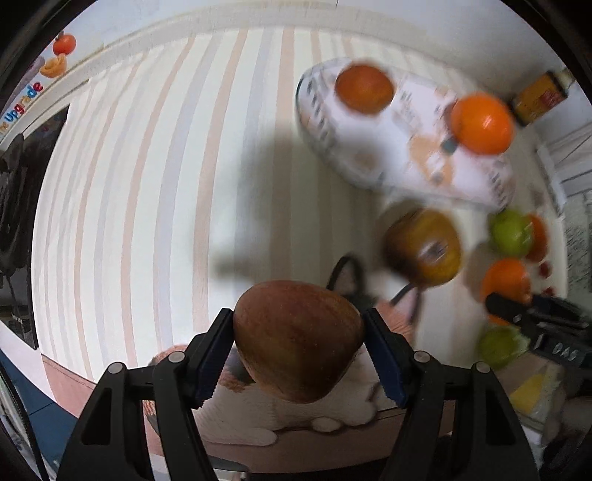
Along the camera's viewing axis, the brown-red apple at (296, 337) is 3.2 in out.
The direct distance between the spot at (235, 336) and the cat-shaped plate at (394, 148) works out to 8.2 in.
From the lens, the spot at (413, 221) is about 5.4 in away.
The camera is separated from the cat-shaped plate at (394, 148) by 7.5 in.
The distance separating the striped tabletop at (129, 184) and the spot at (483, 167) is roughly 15.9 in.
